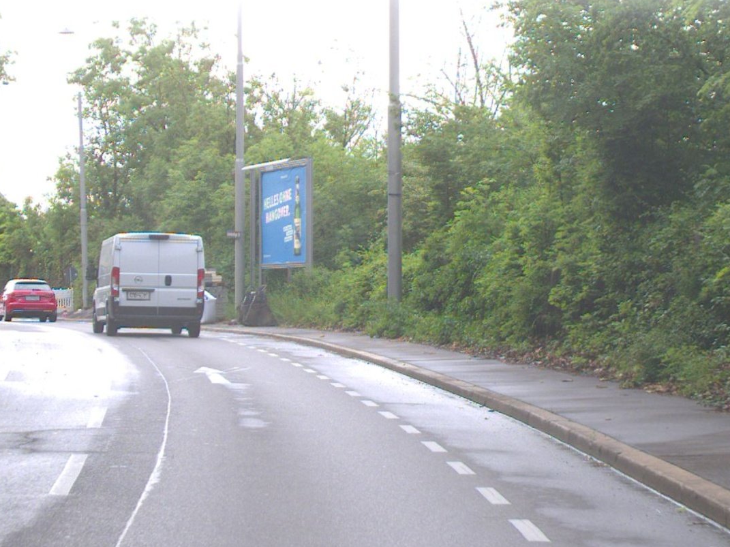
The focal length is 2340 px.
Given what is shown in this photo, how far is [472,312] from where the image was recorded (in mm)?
39393

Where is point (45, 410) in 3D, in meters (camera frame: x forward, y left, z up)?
(21.81, 3.00, -1.28)

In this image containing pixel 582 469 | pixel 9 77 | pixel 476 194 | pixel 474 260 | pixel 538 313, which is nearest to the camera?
pixel 582 469

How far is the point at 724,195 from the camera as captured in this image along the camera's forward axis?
26.5m

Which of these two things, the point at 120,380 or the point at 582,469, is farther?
the point at 120,380

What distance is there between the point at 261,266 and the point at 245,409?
42.8 meters

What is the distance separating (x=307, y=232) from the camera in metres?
62.9

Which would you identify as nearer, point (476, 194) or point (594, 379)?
point (594, 379)

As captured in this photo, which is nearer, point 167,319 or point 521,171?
point 521,171

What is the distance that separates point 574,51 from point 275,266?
37.0m

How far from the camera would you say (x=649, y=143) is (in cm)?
2888

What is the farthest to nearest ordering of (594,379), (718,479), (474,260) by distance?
(474,260)
(594,379)
(718,479)

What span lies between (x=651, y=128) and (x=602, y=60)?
1634 mm

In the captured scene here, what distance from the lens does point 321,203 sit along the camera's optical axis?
203ft

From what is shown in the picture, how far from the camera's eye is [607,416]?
20.7m

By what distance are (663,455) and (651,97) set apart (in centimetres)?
1224

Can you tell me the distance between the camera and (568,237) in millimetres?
34542

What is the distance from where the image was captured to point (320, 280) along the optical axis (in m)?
59.7

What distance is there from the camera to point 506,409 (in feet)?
76.7

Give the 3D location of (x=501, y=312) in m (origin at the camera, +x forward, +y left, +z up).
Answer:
(38.08, -2.21, -0.63)

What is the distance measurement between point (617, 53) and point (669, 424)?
11421mm

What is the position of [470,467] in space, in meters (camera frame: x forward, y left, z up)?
(16.63, -0.75, -1.37)

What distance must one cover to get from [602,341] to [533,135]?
488 inches
